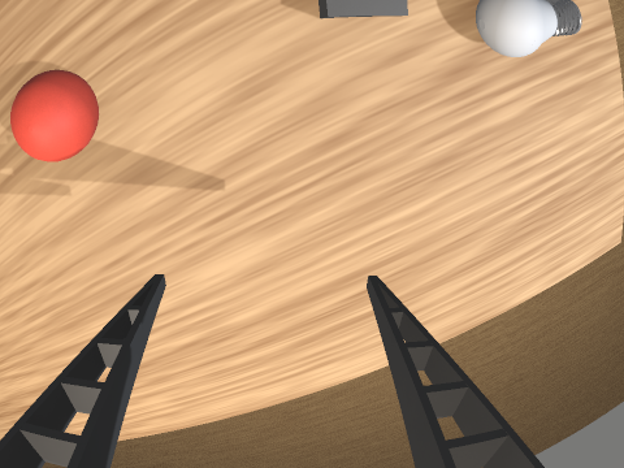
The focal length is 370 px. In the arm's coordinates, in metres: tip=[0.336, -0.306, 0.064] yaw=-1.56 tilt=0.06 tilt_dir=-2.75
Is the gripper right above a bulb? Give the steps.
Bulb: at (524, 24)
Going straight down, the gripper lands at: (264, 198)
Offset right in the picture ~ 0.144 m
Offset up in the picture ~ 0.134 m
Picture right, in the arm's axes = (cos(yaw), sin(yaw)) = (cos(-1.56), sin(-1.56)) = (0.011, -1.000)
Picture up, in the arm's axes = (-sin(yaw), cos(yaw)) = (1.000, 0.011)
Move = offset right * picture right + offset up * picture up = 0.144 * (0.011, -1.000) + 0.134 * (1.000, 0.011) = (0.136, -0.143) m
Goal = tip + move = (0.336, -0.306) + (0.136, -0.143) = (0.472, -0.449) m
Length of the move = sqrt(0.136**2 + (-0.143)**2) = 0.197 m
Lined up (within 0.02 m)? 0.197 >= 0.02, so no
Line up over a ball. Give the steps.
Ball: at (55, 116)
Going straight down, the gripper lands at: (264, 198)
Offset right in the picture ~ -0.112 m
Offset up in the picture ~ 0.077 m
Picture right, in the arm's axes = (cos(yaw), sin(yaw)) = (cos(-1.56), sin(-1.56)) = (0.011, -1.000)
Picture up, in the arm's axes = (-sin(yaw), cos(yaw)) = (1.000, 0.011)
Move = offset right * picture right + offset up * picture up = -0.112 * (0.011, -1.000) + 0.077 * (1.000, 0.011) = (0.076, 0.113) m
Goal = tip + move = (0.336, -0.306) + (0.076, 0.113) = (0.412, -0.193) m
Length of the move = sqrt(0.076**2 + 0.113**2) = 0.136 m
Lined up before the move (within 0.02 m)? 0.136 >= 0.02, so no
